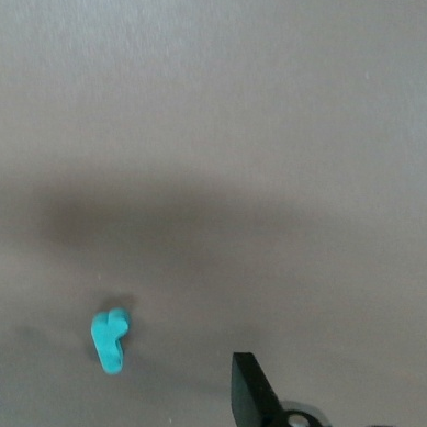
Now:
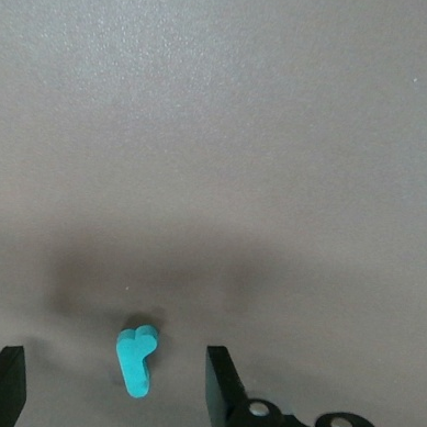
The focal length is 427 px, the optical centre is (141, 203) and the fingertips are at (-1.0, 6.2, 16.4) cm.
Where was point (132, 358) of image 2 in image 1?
[105, 340]
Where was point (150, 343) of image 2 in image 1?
[123, 326]
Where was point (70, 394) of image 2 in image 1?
[48, 369]
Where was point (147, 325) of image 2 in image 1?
[119, 307]
